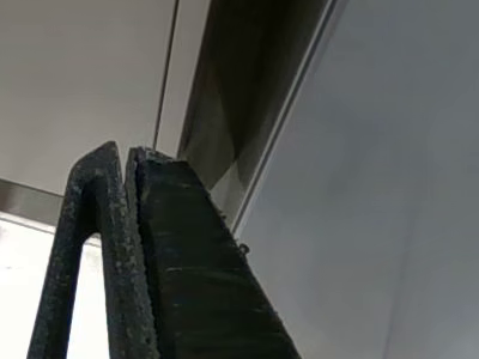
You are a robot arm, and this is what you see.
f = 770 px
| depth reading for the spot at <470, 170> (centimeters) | 42.1 |
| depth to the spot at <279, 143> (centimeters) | 44.4 |
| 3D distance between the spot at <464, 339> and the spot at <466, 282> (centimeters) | 10.9 |
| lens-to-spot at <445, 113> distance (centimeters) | 38.1 |
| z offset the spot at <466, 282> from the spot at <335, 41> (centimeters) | 19.7 |
